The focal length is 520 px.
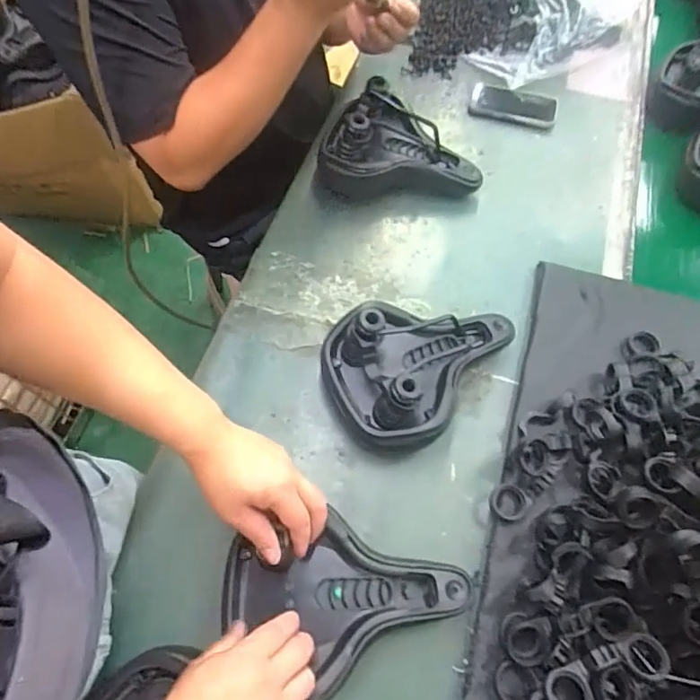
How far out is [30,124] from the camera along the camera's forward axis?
4.411 feet

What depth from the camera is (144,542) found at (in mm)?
577

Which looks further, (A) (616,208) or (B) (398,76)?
(B) (398,76)

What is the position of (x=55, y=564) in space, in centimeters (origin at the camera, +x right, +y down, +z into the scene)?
(-20.6, 15.0, 36.7)

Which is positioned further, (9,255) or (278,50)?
(278,50)

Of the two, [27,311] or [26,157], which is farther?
[26,157]

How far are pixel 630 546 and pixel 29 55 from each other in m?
1.693

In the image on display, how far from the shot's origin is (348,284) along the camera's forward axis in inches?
30.19

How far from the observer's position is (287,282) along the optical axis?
76.6 centimetres

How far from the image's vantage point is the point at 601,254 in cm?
77.1

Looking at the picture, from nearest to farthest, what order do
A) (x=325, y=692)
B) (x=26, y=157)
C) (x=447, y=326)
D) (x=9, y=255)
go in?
(x=9, y=255), (x=325, y=692), (x=447, y=326), (x=26, y=157)

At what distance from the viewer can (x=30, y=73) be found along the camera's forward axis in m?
1.299

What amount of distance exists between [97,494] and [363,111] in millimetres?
637

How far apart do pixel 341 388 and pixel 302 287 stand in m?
0.181

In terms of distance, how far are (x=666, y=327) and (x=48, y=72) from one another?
1.495 meters

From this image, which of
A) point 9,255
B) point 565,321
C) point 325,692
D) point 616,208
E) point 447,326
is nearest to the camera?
point 9,255

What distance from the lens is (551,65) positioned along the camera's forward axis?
0.966 meters

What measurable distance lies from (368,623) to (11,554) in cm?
33.1

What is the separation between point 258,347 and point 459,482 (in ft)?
1.041

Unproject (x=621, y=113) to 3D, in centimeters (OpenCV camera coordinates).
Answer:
(48.6, -42.3, 93.7)

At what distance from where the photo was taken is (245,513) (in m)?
0.476

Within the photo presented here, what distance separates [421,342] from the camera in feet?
2.176

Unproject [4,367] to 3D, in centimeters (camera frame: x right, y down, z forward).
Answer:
(-25.7, 1.3, 39.0)
